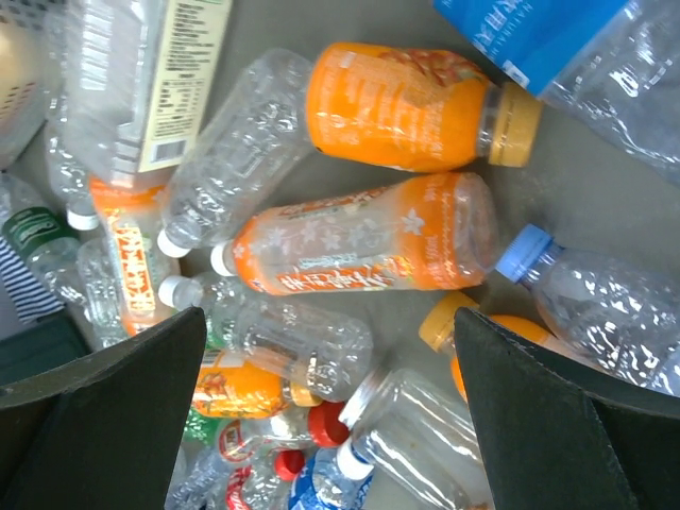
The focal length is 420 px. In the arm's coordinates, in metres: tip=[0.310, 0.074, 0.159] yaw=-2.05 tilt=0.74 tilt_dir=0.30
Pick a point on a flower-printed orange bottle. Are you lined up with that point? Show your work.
Flower-printed orange bottle: at (421, 234)
Where the gripper would land if lowered vertically: (418, 247)
Offset right in the image ~ 0.000 m
Offset up in the image ~ 0.007 m
Image right, in the arm's axes = (cos(yaw), sin(yaw)) = (cos(-2.05), sin(-2.05)) = (-0.461, -0.887)
Image up, in the arm's axes = (-sin(yaw), cos(yaw)) = (0.887, -0.461)
Move = offset right * image right + offset up * image up = 0.000 * (-0.461, -0.887) + 0.007 * (0.887, -0.461) = (0.006, -0.003) m
Goal = tip + move = (0.310, 0.074) + (0.006, -0.003) = (0.316, 0.071) m
Distance to move = sqrt(0.006**2 + (-0.003)**2) = 0.007 m
Lined up (within 0.02 m)? 0.007 < 0.02, so yes
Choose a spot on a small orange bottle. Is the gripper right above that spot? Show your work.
Small orange bottle: at (235, 388)
Where the gripper would land if lowered vertically: (418, 247)
Offset right in the image ~ -0.154 m
Offset up in the image ~ -0.161 m
Image right, in the arm's axes = (cos(yaw), sin(yaw)) = (cos(-2.05), sin(-2.05)) = (-0.461, -0.887)
Image up, in the arm's axes = (-sin(yaw), cos(yaw)) = (0.887, -0.461)
Move = offset right * image right + offset up * image up = -0.154 * (-0.461, -0.887) + (-0.161) * (0.887, -0.461) = (-0.072, 0.211) m
Goal = tip + move = (0.310, 0.074) + (-0.072, 0.211) = (0.238, 0.285) m
Distance to move = sqrt((-0.072)**2 + 0.211**2) = 0.223 m
Lined up (within 0.02 m)? 0.223 >= 0.02, so no
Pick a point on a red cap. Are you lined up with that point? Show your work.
Red cap: at (329, 432)
Where the gripper would land if lowered vertically: (418, 247)
Offset right in the image ~ -0.074 m
Offset up in the image ~ -0.191 m
Image right, in the arm's axes = (cos(yaw), sin(yaw)) = (cos(-2.05), sin(-2.05)) = (-0.461, -0.887)
Image up, in the arm's axes = (-sin(yaw), cos(yaw)) = (0.887, -0.461)
Move = offset right * image right + offset up * image up = -0.074 * (-0.461, -0.887) + (-0.191) * (0.887, -0.461) = (-0.135, 0.154) m
Goal = tip + move = (0.310, 0.074) + (-0.135, 0.154) = (0.175, 0.228) m
Distance to move = sqrt((-0.135)**2 + 0.154**2) = 0.205 m
Lined up (within 0.02 m)? 0.205 >= 0.02, so no
